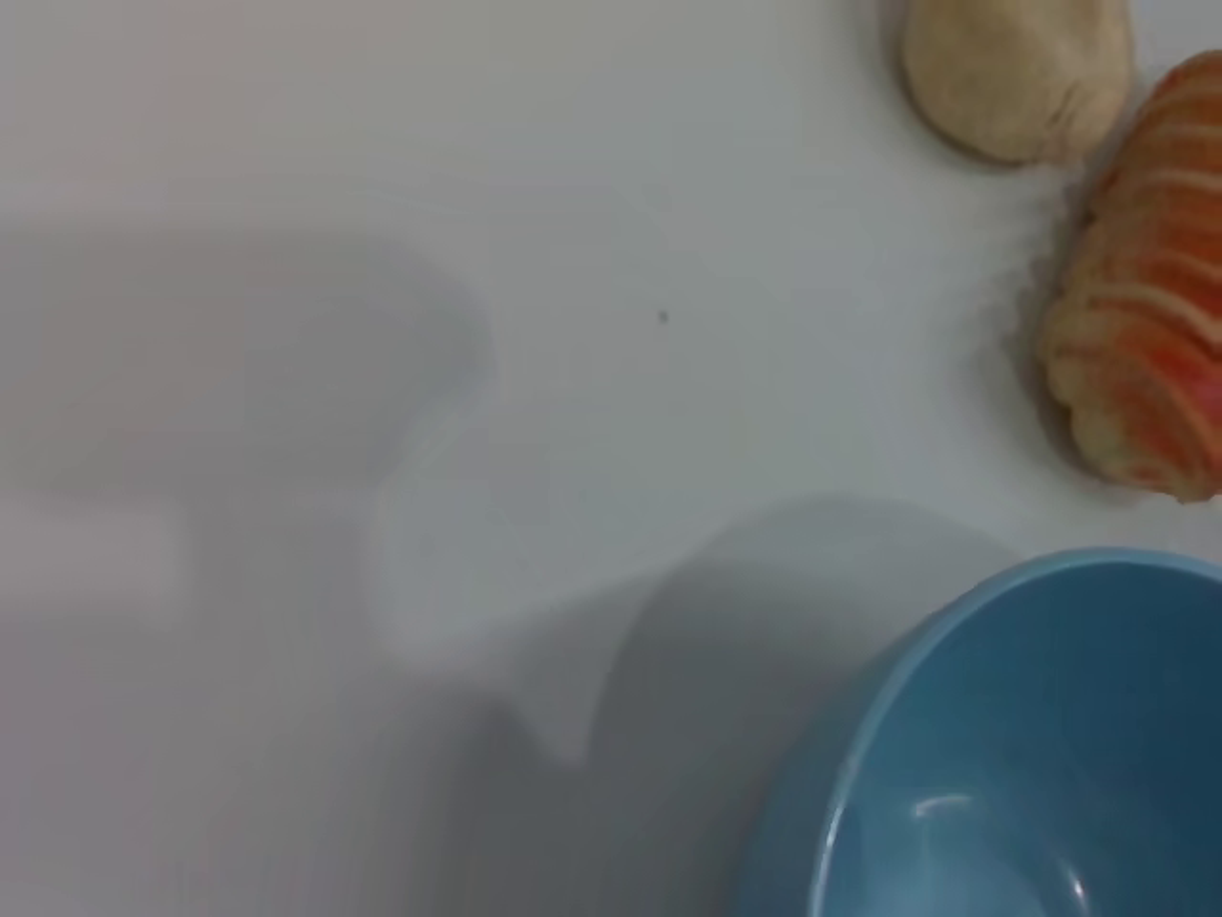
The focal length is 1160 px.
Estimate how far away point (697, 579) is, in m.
0.252
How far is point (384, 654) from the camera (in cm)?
22.3
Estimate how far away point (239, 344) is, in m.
0.231
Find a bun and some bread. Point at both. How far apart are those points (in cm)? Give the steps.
Bun: pixel (1012, 79), depth ~ 29.6 cm
Bread: pixel (1146, 342), depth ~ 27.6 cm
Difference in the image plane ~ 7.3 cm
Depth difference = 29.6 - 27.6 = 2.0 cm
Straight-line distance = sqrt(difference in the image plane**2 + depth difference**2) = sqrt(7.3**2 + 2.0**2) = 7.6 cm
